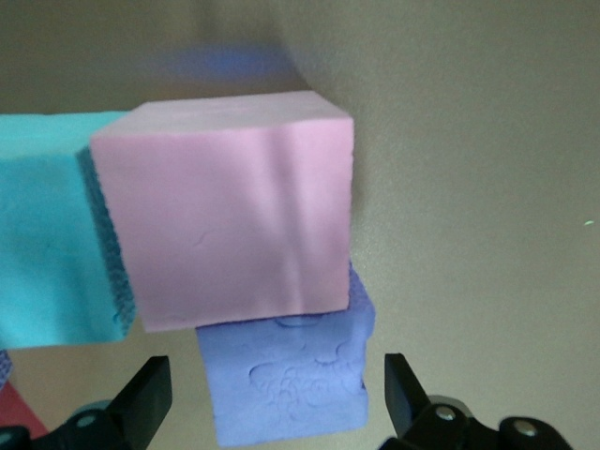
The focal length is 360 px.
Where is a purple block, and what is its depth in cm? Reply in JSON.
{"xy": [286, 384], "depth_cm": 12.4}
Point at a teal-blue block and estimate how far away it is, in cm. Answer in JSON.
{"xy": [47, 235], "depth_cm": 9.2}
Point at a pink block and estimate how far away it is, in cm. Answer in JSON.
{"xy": [225, 225], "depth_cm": 9.5}
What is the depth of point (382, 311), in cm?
19.5
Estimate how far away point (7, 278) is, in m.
0.095
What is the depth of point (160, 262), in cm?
9.7
